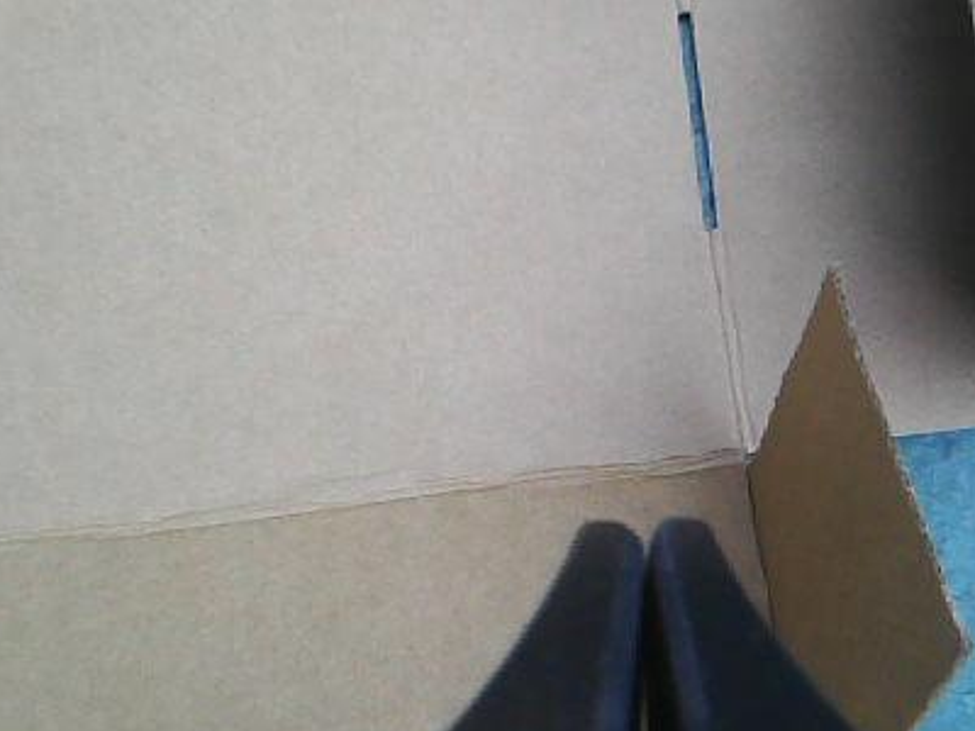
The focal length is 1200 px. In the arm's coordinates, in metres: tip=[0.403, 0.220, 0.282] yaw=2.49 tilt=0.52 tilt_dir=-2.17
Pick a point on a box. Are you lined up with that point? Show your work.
Box: at (371, 159)
Spot straight below the gripper: (642, 527)
Offset right in the picture ≈ -0.075 m
Offset up in the picture ≈ 0.098 m
Picture right, in the arm's axes = (cos(yaw), sin(yaw)) = (cos(2.49), sin(2.49)) = (-0.795, 0.606)
Picture up, in the arm's axes = (-sin(yaw), cos(yaw)) = (-0.606, -0.795)
Move = offset right × picture right + offset up × picture up = -0.075 × (-0.795, 0.606) + 0.098 × (-0.606, -0.795) = (0.000, -0.123) m
New position = tip + move = (0.403, 0.220) + (0.000, -0.123) = (0.403, 0.097) m
Distance to move = √(0.000² + (-0.123)²) = 0.123 m
Lined up (within 0.02 m)? 0.123 ≥ 0.02, so no
